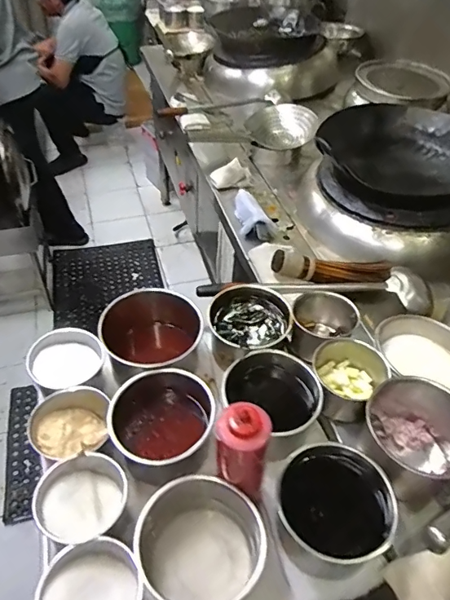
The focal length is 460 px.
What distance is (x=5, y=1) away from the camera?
1.520m

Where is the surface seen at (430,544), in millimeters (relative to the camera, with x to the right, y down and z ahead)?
(241, 286, 534)

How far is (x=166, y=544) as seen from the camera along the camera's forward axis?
612 millimetres

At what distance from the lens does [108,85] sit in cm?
261.8

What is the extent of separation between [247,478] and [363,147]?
3.095ft

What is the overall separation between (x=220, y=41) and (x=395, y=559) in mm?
1894

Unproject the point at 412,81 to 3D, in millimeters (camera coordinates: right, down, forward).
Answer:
(654, -766, 1594)

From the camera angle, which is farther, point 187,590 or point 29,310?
point 29,310

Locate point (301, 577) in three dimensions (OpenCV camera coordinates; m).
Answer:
(0.103, 0.377, 0.618)

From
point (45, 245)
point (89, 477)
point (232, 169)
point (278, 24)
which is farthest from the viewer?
point (45, 245)

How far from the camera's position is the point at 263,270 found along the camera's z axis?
3.287 feet

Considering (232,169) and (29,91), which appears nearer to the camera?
(232,169)

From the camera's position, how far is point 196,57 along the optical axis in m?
1.956

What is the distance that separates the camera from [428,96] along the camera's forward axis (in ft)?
5.064

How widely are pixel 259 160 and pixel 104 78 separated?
1599 millimetres

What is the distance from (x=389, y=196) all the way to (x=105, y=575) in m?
0.955

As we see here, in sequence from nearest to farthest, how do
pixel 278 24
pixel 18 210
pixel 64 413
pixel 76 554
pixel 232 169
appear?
pixel 76 554 < pixel 64 413 < pixel 232 169 < pixel 18 210 < pixel 278 24

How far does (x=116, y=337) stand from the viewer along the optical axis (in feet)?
2.844

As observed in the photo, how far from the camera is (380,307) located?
97.9cm

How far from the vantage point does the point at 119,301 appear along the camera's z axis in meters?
0.839

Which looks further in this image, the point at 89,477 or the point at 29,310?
the point at 29,310

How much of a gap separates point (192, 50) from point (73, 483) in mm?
1901

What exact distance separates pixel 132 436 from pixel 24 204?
51.91 inches
